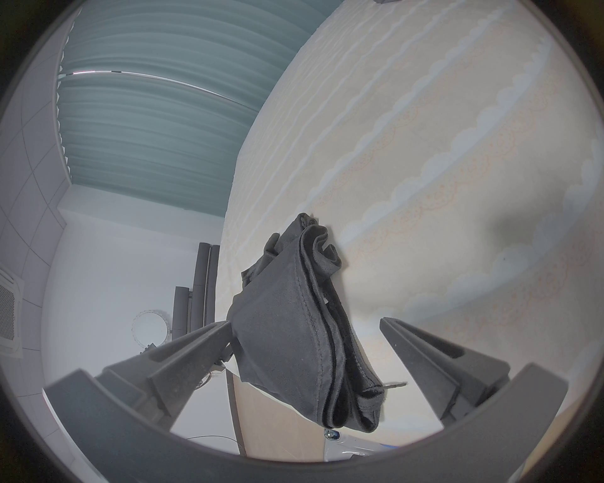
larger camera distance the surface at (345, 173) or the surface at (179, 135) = surface at (179, 135)
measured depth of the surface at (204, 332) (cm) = 7
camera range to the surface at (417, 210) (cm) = 10
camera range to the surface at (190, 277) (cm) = 202
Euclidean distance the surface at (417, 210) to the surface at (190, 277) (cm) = 260
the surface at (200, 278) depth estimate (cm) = 183
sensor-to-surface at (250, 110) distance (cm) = 119
